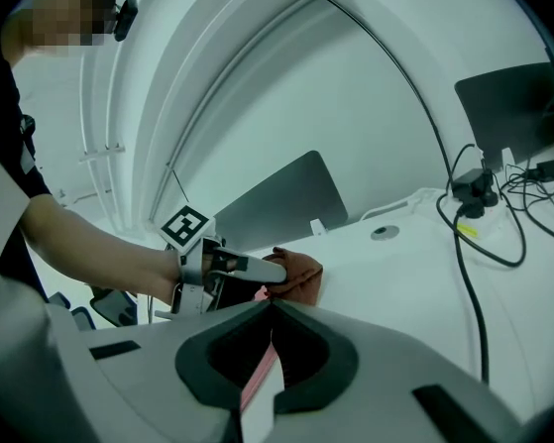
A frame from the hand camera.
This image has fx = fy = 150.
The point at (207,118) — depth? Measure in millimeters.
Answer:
857 mm
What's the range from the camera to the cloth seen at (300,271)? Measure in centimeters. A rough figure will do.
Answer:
21 cm
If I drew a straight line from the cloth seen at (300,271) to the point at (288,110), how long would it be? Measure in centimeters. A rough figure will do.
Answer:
72 cm
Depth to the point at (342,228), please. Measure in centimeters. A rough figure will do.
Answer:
45 cm
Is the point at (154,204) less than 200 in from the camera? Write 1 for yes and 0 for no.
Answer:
1
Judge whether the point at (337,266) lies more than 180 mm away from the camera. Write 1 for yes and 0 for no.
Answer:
1
